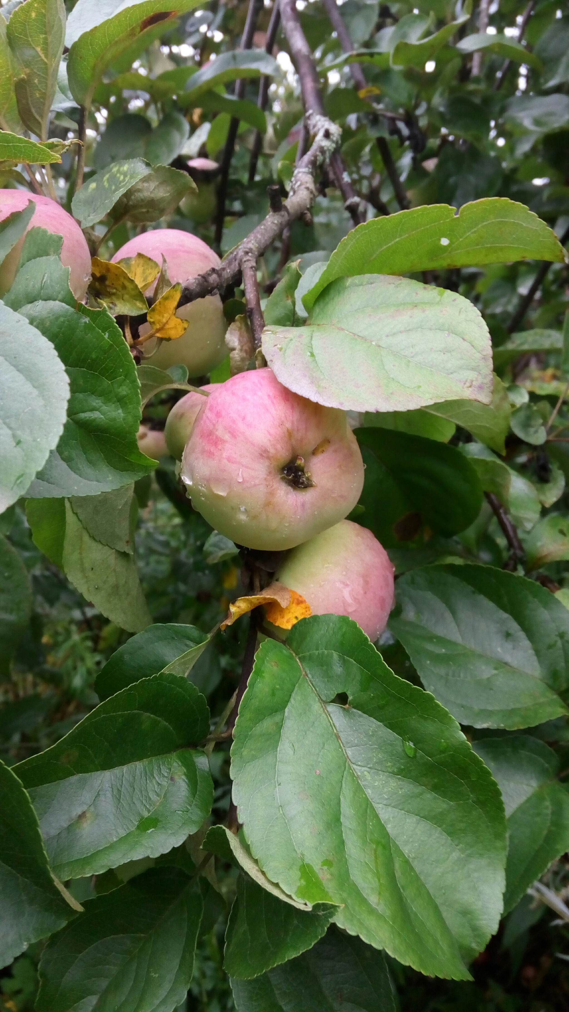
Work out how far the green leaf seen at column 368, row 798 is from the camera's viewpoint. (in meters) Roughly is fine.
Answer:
0.25 m
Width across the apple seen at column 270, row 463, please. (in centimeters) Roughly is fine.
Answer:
6 cm
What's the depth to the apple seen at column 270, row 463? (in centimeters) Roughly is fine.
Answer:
27 cm
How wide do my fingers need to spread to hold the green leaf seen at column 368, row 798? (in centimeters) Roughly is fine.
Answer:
7 cm
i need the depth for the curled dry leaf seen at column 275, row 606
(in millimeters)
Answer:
285 mm
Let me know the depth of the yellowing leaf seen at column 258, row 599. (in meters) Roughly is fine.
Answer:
0.28 m
